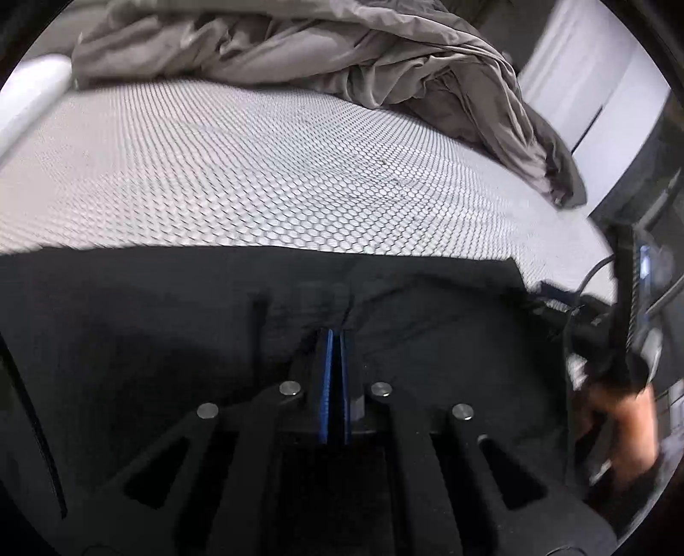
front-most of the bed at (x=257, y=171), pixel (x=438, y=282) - pixel (x=438, y=282)
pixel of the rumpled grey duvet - (x=342, y=56)
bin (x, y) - not visible
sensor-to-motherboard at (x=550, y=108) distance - motherboard not found
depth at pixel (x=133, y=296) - 11.8cm
